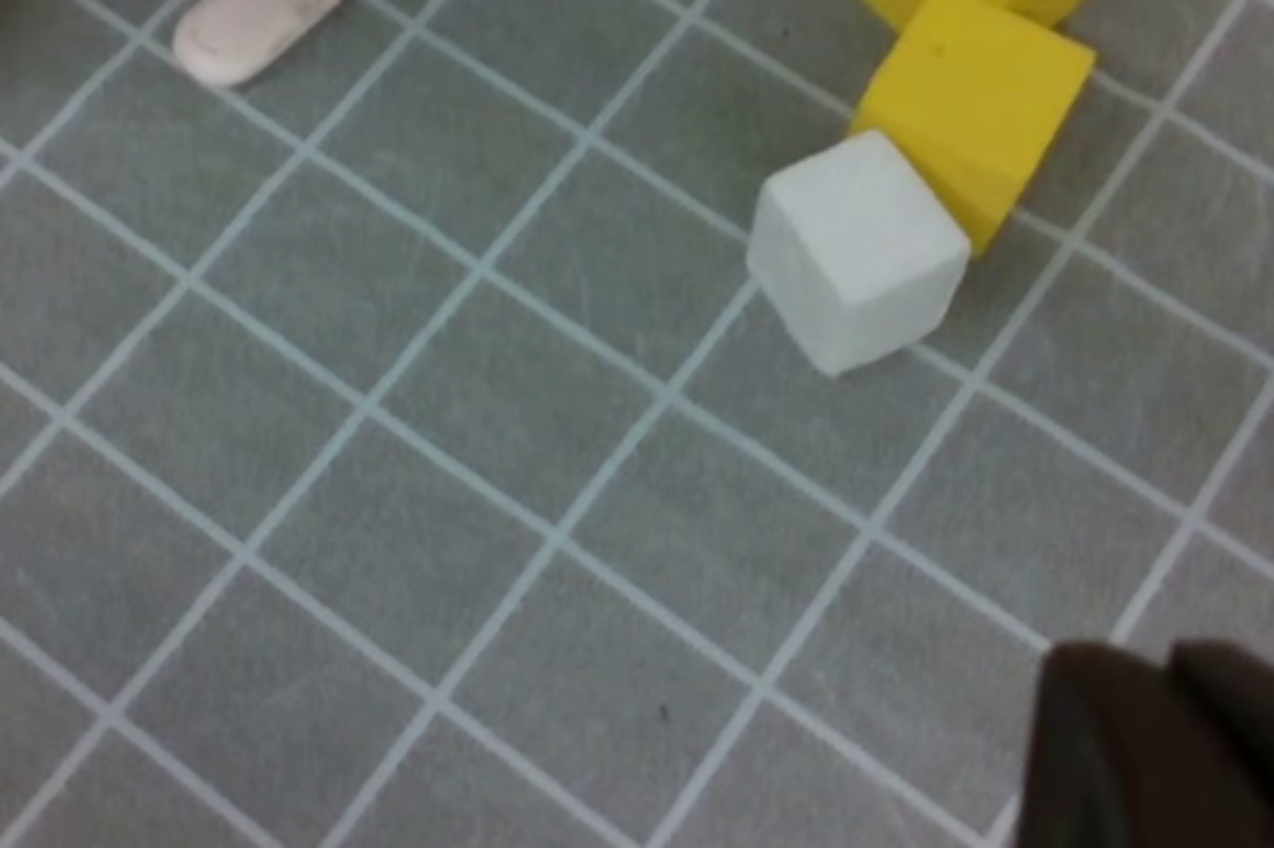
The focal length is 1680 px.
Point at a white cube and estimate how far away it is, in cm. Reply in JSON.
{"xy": [858, 251], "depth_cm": 32.9}
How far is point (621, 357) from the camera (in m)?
0.36
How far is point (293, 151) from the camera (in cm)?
37.5
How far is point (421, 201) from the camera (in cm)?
37.1
